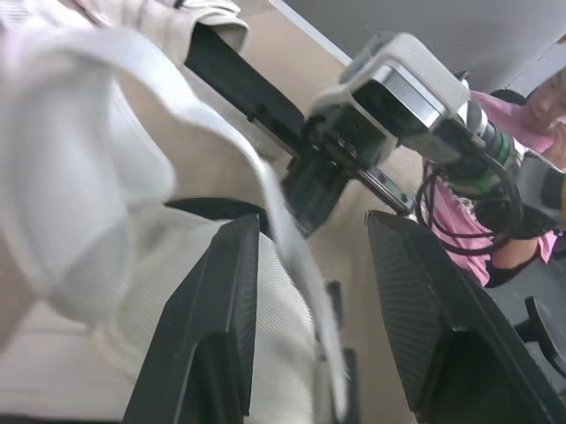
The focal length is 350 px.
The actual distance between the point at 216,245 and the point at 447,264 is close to 47 mm.
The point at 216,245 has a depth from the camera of 76 mm.
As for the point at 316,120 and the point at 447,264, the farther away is the point at 316,120.
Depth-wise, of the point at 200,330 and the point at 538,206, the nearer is the point at 200,330.
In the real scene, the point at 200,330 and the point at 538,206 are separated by 329 mm, point to point.
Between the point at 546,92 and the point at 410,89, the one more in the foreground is the point at 410,89.
